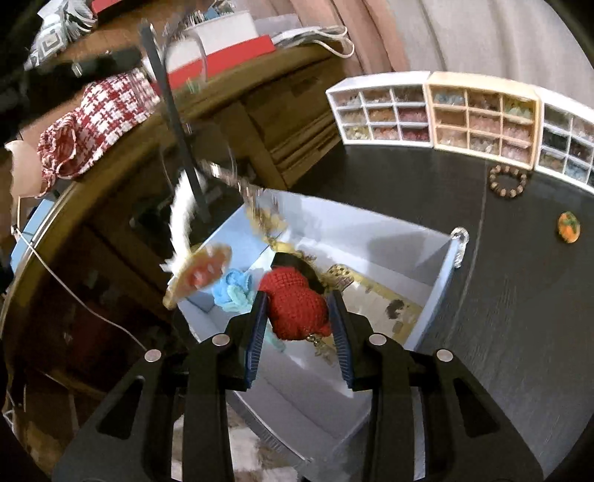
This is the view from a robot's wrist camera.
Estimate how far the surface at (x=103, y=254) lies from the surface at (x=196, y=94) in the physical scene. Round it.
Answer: around 12in
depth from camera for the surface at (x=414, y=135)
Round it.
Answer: around 13in
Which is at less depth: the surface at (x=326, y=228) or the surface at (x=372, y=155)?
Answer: the surface at (x=326, y=228)
